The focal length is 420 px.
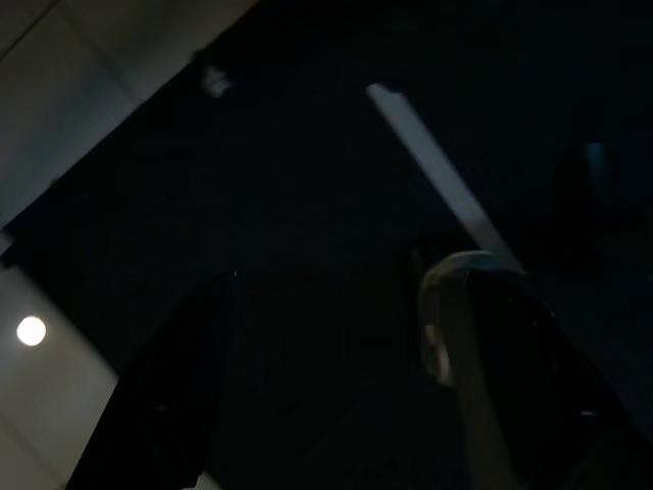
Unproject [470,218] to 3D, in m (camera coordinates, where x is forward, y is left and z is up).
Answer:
(0.564, -0.192, 0.035)

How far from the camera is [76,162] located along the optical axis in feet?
1.910

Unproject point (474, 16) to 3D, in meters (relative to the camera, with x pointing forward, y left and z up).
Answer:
(0.519, -0.184, 0.291)

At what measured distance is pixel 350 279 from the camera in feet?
1.924

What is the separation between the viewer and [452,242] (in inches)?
22.46

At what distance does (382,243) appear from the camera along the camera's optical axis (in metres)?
0.575

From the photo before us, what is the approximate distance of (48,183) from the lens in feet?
1.928

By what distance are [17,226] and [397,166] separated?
560mm

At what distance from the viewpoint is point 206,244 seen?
59.1cm

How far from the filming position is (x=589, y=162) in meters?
0.545

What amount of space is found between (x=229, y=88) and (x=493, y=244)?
41.9cm

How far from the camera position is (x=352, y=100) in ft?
1.778

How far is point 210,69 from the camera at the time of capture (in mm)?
543

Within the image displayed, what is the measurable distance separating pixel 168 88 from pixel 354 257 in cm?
34.5

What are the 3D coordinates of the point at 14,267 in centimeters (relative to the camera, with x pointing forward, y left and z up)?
(60.9, 47.7, -3.6)

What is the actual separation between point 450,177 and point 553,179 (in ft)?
0.455

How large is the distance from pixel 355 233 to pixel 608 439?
1.691 feet

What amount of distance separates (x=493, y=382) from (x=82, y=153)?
0.652 m
